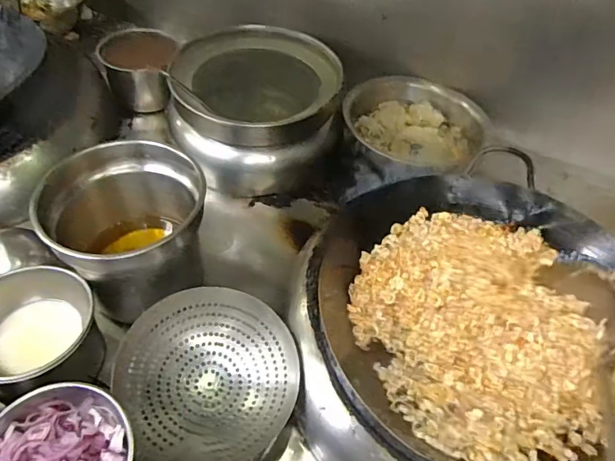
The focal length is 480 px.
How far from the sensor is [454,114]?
1046mm

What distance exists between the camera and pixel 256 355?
0.701m

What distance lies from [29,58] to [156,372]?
73.1 centimetres

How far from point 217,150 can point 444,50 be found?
0.545 metres

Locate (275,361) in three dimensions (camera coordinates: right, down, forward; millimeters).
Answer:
(-45, 186, 690)

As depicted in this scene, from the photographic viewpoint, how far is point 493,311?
0.631 meters

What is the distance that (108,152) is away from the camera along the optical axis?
70.9 cm

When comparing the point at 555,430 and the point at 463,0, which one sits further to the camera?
the point at 463,0

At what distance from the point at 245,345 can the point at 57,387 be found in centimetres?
25.0

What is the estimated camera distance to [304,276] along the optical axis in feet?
2.424

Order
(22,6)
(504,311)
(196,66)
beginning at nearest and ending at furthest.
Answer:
(504,311)
(196,66)
(22,6)

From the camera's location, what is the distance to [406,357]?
1.989ft

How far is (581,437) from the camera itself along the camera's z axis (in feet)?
1.798

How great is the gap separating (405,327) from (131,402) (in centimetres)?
37.4

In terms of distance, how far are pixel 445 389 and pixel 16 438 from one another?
504 millimetres

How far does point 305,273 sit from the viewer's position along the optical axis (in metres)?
0.745

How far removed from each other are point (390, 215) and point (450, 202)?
3.89 inches

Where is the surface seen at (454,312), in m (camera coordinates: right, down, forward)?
(0.190, 0.107, 0.636)

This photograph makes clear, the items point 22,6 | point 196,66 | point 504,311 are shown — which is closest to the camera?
point 504,311

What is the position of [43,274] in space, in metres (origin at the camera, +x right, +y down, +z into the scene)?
(-0.401, 0.067, 0.723)

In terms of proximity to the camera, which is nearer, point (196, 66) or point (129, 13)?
point (196, 66)

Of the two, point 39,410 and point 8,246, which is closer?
point 39,410

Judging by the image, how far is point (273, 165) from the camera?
0.975 metres
